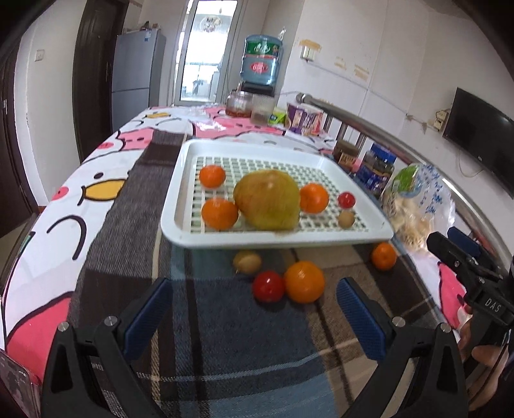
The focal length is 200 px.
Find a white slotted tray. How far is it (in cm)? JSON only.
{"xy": [327, 174], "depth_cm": 40.1}
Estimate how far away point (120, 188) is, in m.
0.25
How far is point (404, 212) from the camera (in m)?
0.29
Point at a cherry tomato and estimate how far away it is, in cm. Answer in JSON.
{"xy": [268, 288], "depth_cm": 16.2}
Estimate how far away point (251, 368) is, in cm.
12.4
